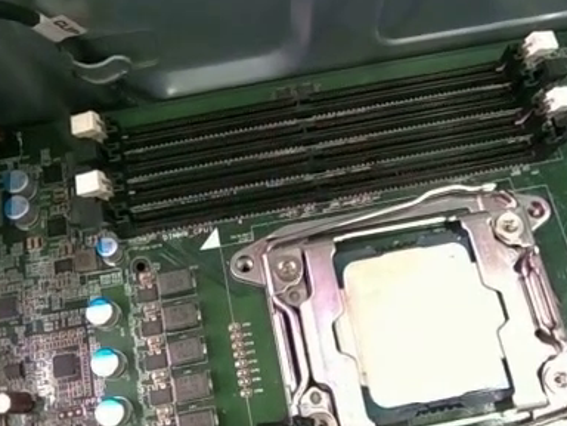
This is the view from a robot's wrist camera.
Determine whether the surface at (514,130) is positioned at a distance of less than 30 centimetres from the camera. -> Yes.
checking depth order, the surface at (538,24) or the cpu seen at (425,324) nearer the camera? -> The cpu seen at (425,324) is nearer the lens.
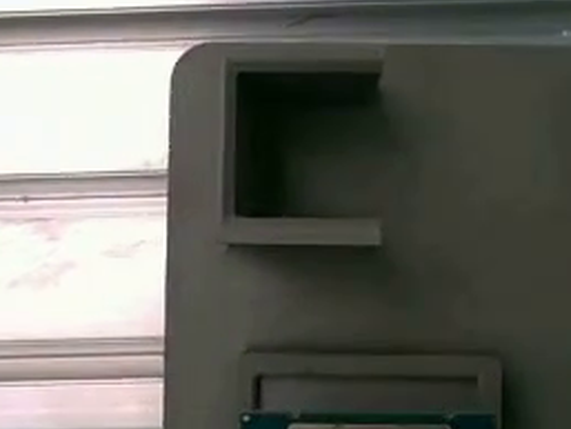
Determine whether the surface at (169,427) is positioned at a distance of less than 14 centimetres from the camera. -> No.
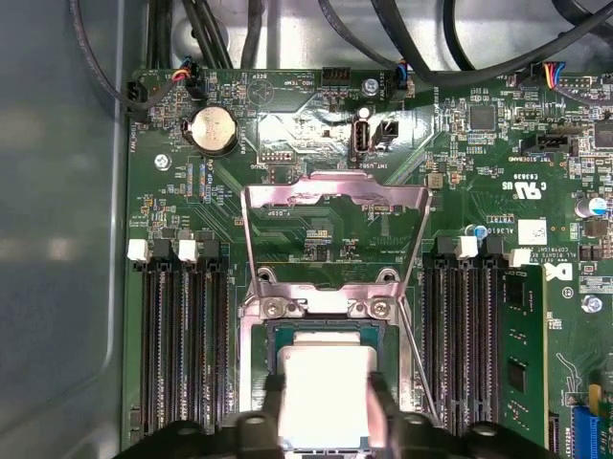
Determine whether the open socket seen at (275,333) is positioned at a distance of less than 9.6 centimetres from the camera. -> No.
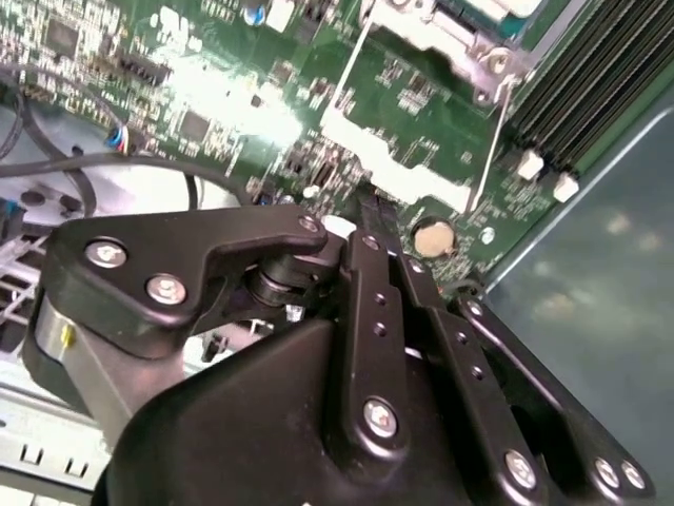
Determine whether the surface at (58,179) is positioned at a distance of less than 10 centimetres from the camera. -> No.
